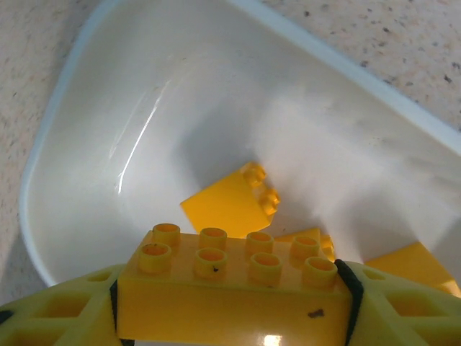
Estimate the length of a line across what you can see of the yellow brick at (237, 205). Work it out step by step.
True span ~ 4.5 cm
Edges: (196, 230), (268, 188)
Apparent span = sqrt((268 - 196)**2 + (230 - 188)**2) = 83 px
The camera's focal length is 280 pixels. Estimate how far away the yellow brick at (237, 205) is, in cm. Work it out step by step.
Distance from the camera = focal length * true span / apparent span = 280 * 4.5 / 83 = 15.2 cm
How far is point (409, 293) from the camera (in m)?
0.070
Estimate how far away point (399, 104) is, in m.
0.087
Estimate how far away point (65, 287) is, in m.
0.074
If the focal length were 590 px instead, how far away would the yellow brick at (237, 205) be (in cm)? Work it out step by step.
Distance from the camera = focal length * true span / apparent span = 590 * 4.5 / 83 = 32.0 cm
